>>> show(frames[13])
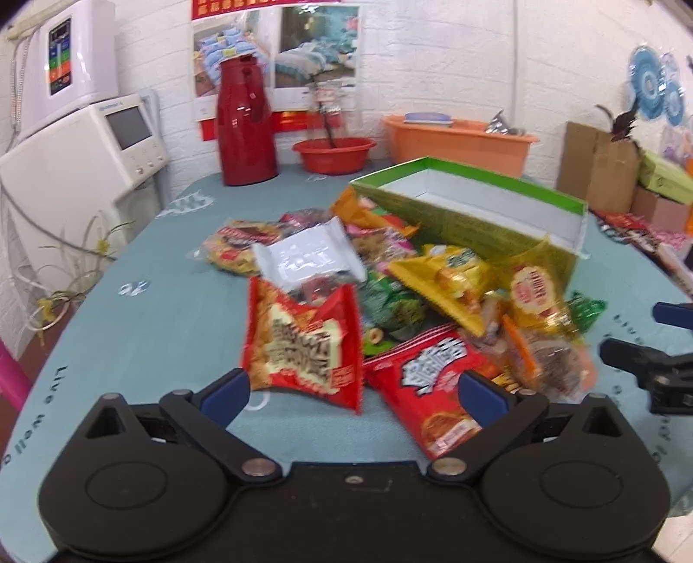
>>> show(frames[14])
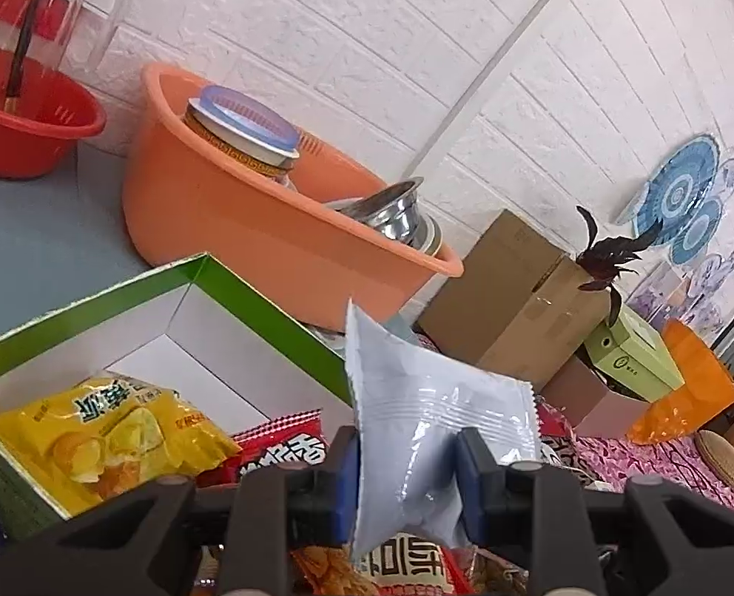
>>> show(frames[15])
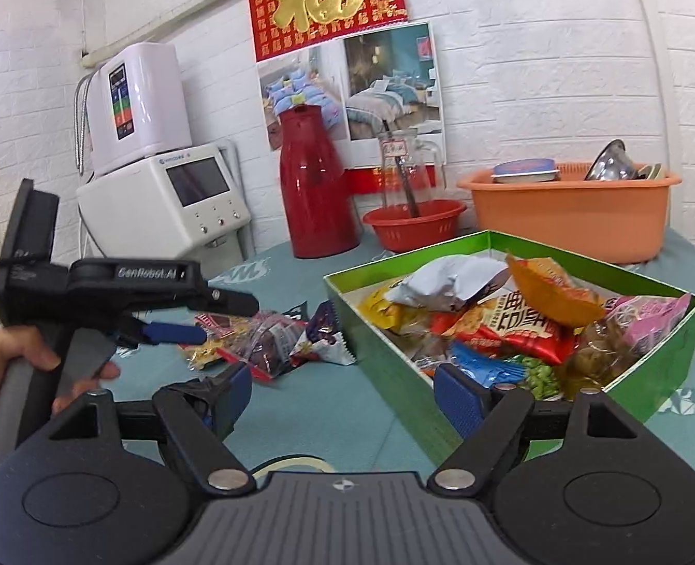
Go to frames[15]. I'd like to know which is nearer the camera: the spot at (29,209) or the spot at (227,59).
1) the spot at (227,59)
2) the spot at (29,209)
2
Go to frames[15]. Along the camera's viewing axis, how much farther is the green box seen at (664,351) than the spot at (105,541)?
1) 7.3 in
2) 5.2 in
2
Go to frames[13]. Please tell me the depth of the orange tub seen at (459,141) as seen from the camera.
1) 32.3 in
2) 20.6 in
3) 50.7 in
2
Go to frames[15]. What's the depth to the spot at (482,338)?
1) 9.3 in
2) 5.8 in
1
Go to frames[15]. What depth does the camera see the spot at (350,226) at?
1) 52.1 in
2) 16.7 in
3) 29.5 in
3
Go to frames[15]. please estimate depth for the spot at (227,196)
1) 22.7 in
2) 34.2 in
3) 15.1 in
2
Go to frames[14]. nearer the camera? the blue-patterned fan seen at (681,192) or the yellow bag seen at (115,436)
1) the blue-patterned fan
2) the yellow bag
2
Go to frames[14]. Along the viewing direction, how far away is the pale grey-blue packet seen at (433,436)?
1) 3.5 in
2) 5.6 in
2
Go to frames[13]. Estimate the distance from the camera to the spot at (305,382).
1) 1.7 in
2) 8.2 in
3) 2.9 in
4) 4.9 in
2
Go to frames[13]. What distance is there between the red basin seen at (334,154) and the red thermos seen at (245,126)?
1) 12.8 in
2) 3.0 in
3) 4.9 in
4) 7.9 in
4
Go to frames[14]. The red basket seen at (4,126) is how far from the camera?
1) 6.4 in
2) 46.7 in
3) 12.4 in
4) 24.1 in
3
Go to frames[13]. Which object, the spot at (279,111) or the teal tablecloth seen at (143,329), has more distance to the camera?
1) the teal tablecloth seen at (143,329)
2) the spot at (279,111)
2
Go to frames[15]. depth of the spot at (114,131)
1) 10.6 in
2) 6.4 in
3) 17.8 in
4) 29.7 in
4
